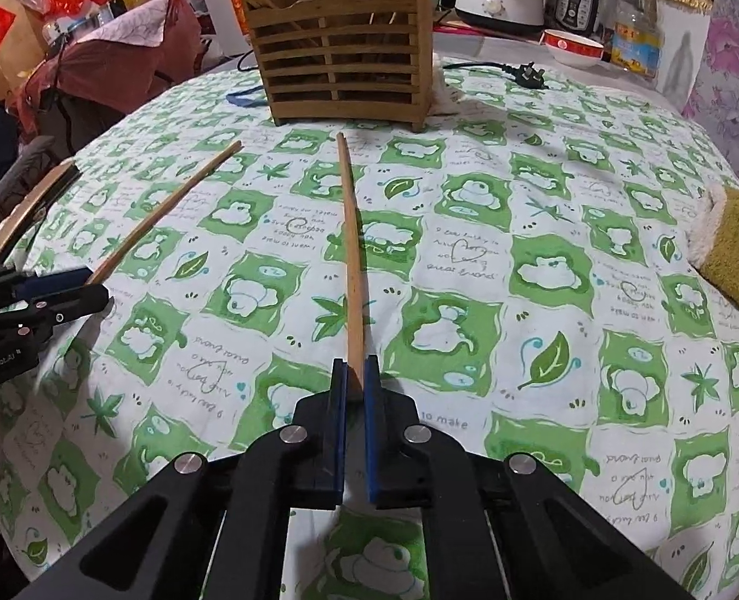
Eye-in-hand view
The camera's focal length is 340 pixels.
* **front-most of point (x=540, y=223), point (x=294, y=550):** point (x=294, y=550)
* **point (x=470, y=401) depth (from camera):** 11.6cm
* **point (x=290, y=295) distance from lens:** 15.4cm
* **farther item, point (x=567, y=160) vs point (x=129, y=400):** point (x=567, y=160)
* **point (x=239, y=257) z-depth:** 17.2cm
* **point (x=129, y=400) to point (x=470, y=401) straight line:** 14.8cm
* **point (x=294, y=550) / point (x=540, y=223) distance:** 19.0cm
